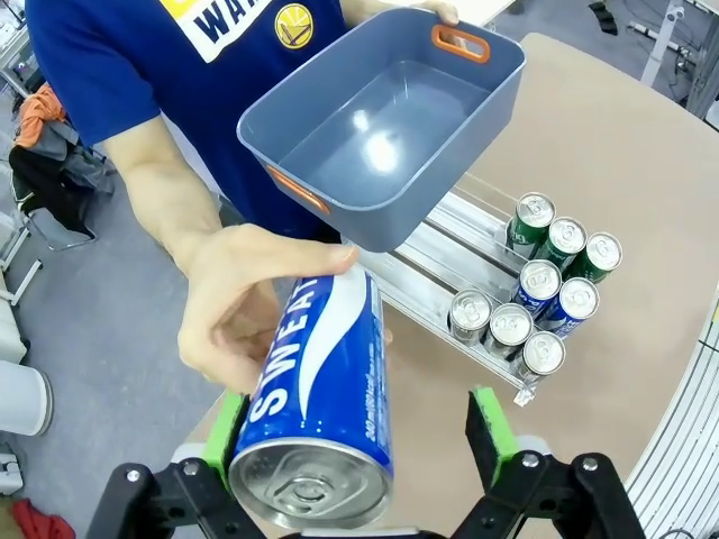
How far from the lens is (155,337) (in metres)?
1.678

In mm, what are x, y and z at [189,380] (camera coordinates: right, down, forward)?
(-728, 457, 1578)

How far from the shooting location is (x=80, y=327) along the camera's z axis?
178.1 cm

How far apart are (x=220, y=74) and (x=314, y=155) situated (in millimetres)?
157

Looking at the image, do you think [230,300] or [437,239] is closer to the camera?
[230,300]

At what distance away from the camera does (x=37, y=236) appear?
7.020 feet

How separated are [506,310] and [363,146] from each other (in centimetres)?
25.8

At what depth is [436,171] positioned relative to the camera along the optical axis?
13.45 inches

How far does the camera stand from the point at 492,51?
1.293 ft

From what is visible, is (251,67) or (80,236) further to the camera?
(80,236)

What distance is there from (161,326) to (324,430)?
182.0 centimetres

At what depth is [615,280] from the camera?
56.4 cm

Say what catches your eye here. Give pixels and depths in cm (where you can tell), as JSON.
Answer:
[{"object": "blue beverage can", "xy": [320, 392]}, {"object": "dispenser", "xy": [433, 263], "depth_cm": 63.0}]

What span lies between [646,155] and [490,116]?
50.4 cm

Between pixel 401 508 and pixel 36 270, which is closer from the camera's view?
pixel 401 508

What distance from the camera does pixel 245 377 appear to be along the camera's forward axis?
9.14 inches

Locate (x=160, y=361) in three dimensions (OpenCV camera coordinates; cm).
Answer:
(-89.7, 39.6, 163.3)

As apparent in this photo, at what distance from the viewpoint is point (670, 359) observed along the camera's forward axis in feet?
1.639
